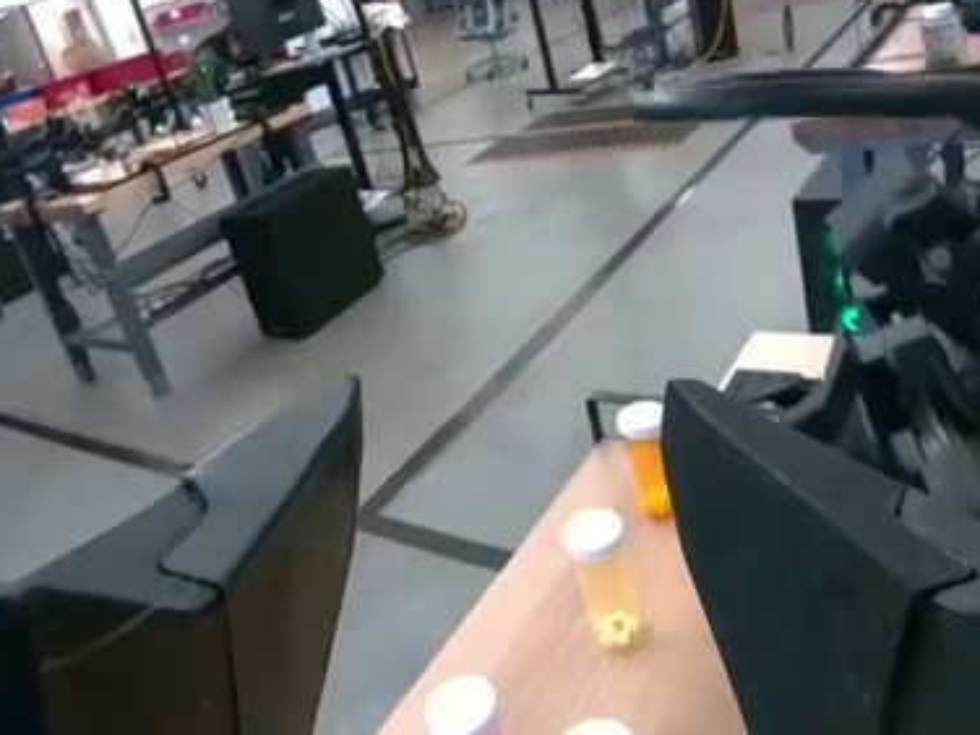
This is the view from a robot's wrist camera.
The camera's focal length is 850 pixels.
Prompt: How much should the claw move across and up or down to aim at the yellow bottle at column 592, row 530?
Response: 52 mm right, 182 mm down.

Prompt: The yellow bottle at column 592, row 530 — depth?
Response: About 377 mm.

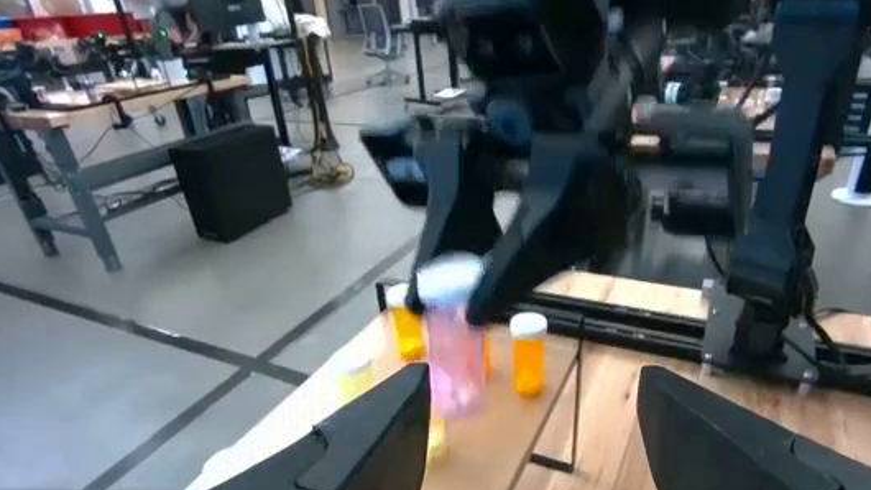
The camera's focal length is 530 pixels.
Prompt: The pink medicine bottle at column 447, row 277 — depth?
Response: About 187 mm.

